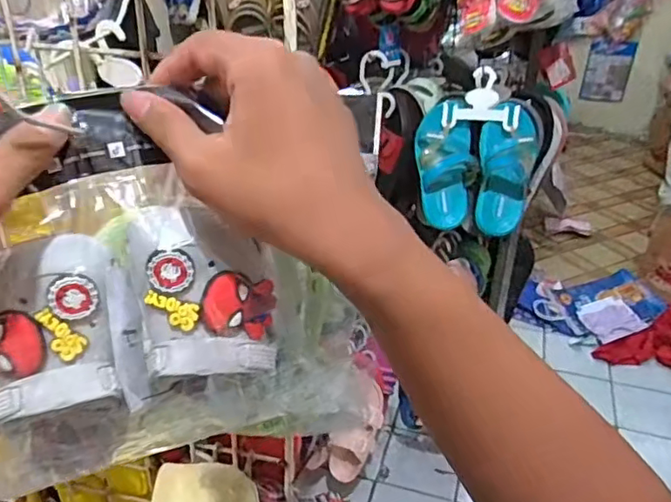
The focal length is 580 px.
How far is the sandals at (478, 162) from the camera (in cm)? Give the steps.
Edges: (486, 66), (486, 237)
True span ≈ 26.4 cm
Span in pixels = 237 - 66 = 171 px
Distance from the camera = focal length · true span / span in pixels = 580 · 26.4 / 171 = 89.5 cm
